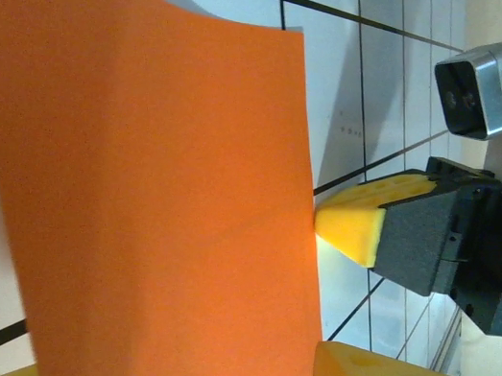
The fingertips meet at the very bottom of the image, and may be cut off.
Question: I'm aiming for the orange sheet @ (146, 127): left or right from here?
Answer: Left

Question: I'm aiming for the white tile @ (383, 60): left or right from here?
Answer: Right

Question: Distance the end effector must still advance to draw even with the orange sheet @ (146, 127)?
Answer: Roughly 0.051 m

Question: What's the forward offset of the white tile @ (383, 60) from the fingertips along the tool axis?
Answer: Roughly 0.246 m

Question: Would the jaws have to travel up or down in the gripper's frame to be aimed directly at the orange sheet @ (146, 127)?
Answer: Up

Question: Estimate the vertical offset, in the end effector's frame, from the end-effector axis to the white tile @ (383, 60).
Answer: Up: 0.054 m

